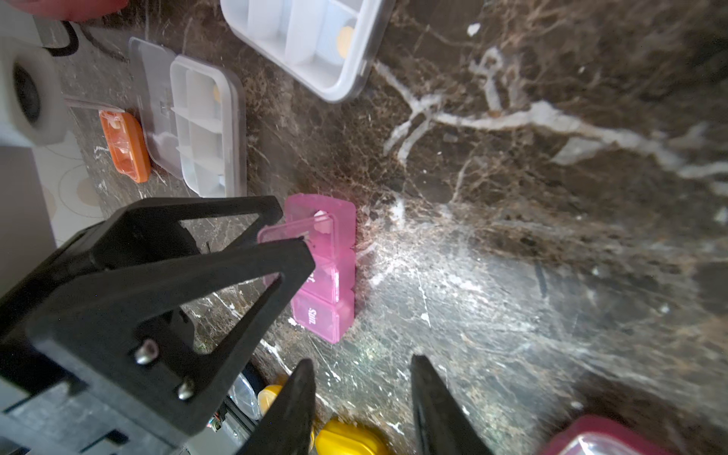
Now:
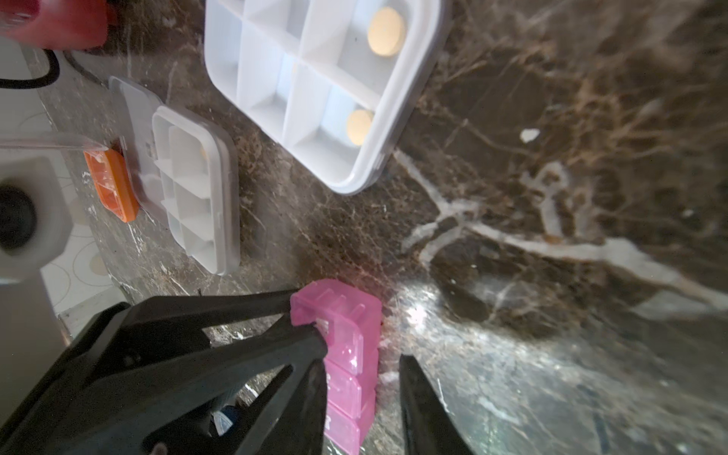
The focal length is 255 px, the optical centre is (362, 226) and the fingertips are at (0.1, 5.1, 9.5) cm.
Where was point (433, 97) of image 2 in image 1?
[403, 11]
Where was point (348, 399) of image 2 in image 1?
[328, 285]
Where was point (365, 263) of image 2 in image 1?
[355, 173]
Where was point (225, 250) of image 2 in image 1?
[233, 184]
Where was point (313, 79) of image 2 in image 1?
[309, 3]
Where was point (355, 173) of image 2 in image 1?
[343, 78]
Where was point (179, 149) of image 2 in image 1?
[194, 91]
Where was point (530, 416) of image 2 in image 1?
[489, 280]
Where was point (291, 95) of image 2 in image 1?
[291, 20]
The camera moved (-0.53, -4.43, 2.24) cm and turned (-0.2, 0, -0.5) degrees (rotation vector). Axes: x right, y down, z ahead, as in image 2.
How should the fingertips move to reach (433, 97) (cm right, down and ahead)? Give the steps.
In image 1: (403, 11)
Lens distortion: small, but non-square pixels can throw off triangulation
Estimated depth: about 8.2 cm
Right of the camera: about 2.3 cm
Down from the camera: about -3.9 cm
From the fingertips = (right, down, depth) - fingertips = (2.3, -3.9, 8.2) - (0.1, 5.1, 9.5) = (2.2, -9.0, -1.3) cm
Would closing now pinch that exact spot? no
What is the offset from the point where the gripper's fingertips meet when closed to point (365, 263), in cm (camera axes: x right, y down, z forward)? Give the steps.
In image 1: (355, 173)
Lens distortion: small
With the camera's turn undone = (355, 173) rotated by (0.2, 0, 0.5) degrees = (355, 172)
Disparity in y = 172 - 263 = -91 px
Pixels from centre = 172 - 226 = -54 px
Depth = (focal length * move down - pixels from centre * move ahead) / disparity = (255 * (-4.43) - (-54) * 2.24) / (-91) = (-1129.65 - (-120.96)) / (-91) = -1008.69 / (-91) = 11.1 cm
Right of the camera = (x - centre x) * depth / focal length = (365 - 362) * 11.1 / 255 = 0.1 cm
Down from the camera = (y - centre y) * depth / focal length = (263 - 226) * 11.1 / 255 = 1.6 cm
From the fingertips = (right, down, depth) - fingertips = (0.1, 1.6, 11.1) - (0.1, 5.1, 9.5) = (0.0, -3.5, 1.6) cm
Would closing now pinch that exact spot? no
